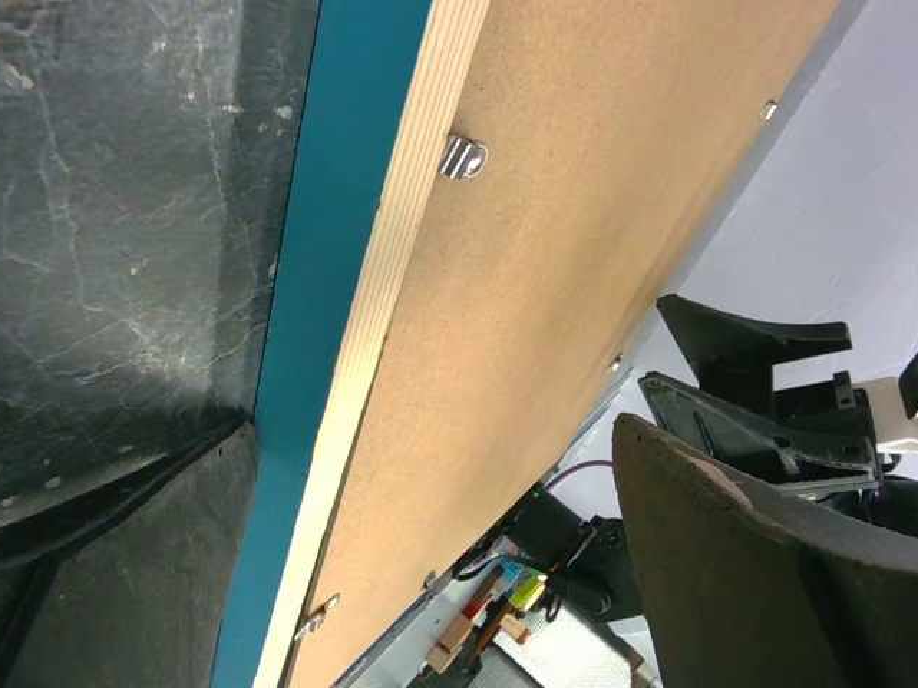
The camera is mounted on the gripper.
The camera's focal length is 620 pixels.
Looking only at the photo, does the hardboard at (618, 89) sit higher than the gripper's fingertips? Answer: Yep.
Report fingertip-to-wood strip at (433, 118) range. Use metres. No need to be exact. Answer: 0.07 m.
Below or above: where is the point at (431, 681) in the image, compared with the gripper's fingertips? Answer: Below.
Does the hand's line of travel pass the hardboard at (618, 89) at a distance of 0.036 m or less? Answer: Nope.
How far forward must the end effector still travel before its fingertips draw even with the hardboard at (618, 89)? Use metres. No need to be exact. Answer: 0.10 m.
